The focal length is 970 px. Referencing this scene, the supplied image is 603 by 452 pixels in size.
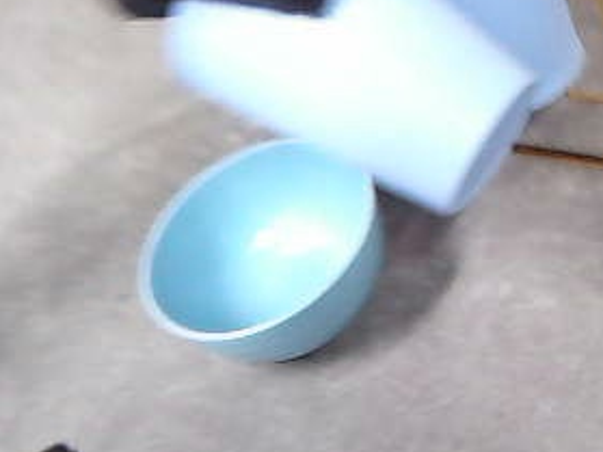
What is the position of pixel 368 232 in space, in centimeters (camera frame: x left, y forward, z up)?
(-3.0, 43.8, -0.3)

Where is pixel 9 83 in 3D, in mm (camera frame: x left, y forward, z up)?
(222, 784, 109)

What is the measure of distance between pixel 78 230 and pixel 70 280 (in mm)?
41

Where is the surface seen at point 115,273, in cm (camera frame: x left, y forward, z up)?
(10.7, 58.2, -2.8)

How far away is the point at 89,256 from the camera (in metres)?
0.603

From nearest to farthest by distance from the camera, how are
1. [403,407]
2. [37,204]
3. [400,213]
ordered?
1. [403,407]
2. [400,213]
3. [37,204]

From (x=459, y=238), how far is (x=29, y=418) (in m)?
0.247

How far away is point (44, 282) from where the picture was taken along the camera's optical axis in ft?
1.989

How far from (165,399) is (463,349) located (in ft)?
0.516

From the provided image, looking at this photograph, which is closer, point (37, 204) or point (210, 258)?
point (210, 258)

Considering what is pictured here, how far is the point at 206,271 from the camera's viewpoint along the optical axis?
1.649 ft

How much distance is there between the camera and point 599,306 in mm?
420

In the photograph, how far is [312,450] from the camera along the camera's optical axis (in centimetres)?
44.0

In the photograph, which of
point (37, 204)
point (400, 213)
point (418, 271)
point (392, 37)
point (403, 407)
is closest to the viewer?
point (392, 37)

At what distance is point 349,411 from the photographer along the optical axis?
17.51 inches

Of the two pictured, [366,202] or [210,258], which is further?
[210,258]

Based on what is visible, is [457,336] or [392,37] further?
[457,336]

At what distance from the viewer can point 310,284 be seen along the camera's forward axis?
496 mm

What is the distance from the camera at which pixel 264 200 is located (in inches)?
20.05

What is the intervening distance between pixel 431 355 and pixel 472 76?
0.176m

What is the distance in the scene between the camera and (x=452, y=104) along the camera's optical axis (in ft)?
0.994

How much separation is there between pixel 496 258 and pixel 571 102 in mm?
105

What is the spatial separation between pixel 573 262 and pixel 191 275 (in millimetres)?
189
